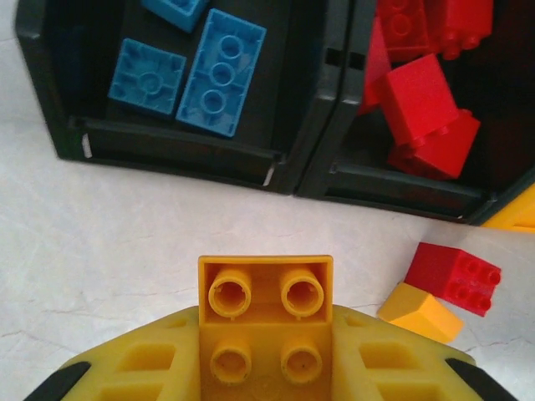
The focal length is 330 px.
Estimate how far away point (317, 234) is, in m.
0.214
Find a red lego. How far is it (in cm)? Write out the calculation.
Pixel: (446, 271)
Endpoints: (444, 299), (465, 251)
Apparent span = √((465 − 444)² + (299 − 251)²) = 52 px
Actual span ≈ 3.0 cm
Depth = focal length × actual span ÷ apparent span = 330 × 3.0 ÷ 52 = 19.0 cm
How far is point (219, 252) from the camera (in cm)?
20.3
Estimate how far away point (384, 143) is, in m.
0.219
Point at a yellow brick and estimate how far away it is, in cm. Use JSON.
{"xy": [411, 308], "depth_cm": 19.8}
